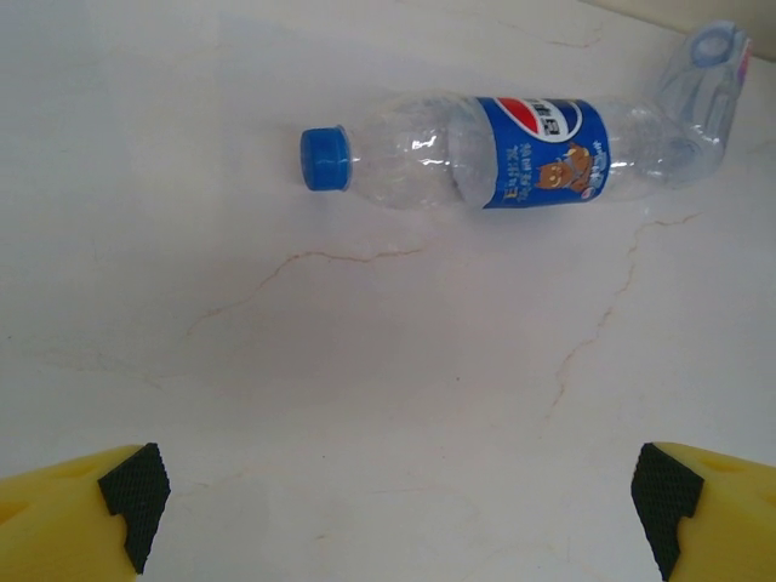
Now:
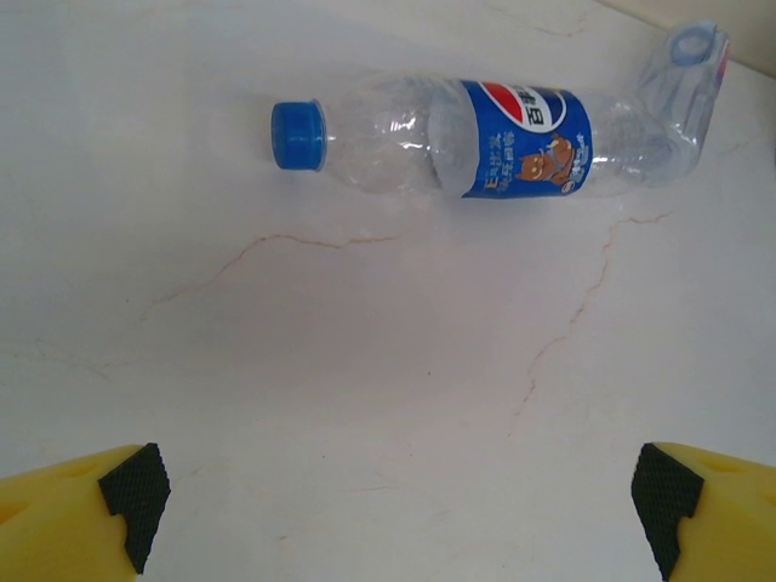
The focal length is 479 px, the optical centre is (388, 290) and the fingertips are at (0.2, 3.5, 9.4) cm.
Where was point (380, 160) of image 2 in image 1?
[403, 177]
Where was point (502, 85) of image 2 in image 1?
[517, 99]
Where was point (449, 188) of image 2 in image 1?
[470, 200]
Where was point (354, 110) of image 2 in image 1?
[377, 132]
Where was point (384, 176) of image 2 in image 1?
[407, 192]
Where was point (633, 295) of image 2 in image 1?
[662, 296]
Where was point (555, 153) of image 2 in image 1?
[573, 161]
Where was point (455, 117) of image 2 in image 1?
[472, 132]
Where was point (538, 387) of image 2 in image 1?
[568, 390]
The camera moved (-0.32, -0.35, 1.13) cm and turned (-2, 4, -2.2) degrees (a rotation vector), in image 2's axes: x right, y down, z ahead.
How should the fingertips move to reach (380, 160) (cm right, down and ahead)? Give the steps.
In image 1: (403, 177)
Lens distortion: small
Without the rotation = (403, 177) rotated by (2, -4, 2.2) degrees = (374, 159)
Disparity in x = 374 - 380 = -6 px, too small to triangulate
Estimated depth ≈ 23.1 cm
Right of the camera = (x - centre x) * depth / focal length = (380 - 388) * 23.1 / 479 = -0.4 cm
Down from the camera = (y - centre y) * depth / focal length = (160 - 290) * 23.1 / 479 = -6.3 cm
Offset = (right, down, depth) - fingertips = (-0.4, -6.3, 23.1) - (0.2, 3.5, 9.4) = (-0.6, -9.8, 13.7) cm
Between the fingers? no
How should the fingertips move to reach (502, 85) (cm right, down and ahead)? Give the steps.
In image 1: (517, 99)
Lens distortion: small
Without the rotation = (517, 99) rotated by (2, -4, 2.2) degrees = (491, 87)
Disparity in x = 491 - 502 = -11 px
Pixels from centre = 491 - 388 = 103 px
Depth = (focal length * move right - pixels from centre * move ahead) / disparity = (479 * (-0.32) - 103 * 1.13) / (-11) = (-153.28 - 116.39) / (-11) = -269.67 / (-11) = 24.5 cm
Right of the camera = (x - centre x) * depth / focal length = (502 - 388) * 24.5 / 479 = 5.8 cm
Down from the camera = (y - centre y) * depth / focal length = (85 - 290) * 24.5 / 479 = -10.5 cm
Offset = (right, down, depth) - fingertips = (5.8, -10.5, 24.5) - (0.2, 3.5, 9.4) = (5.6, -14.0, 15.1) cm
Between the fingers? no
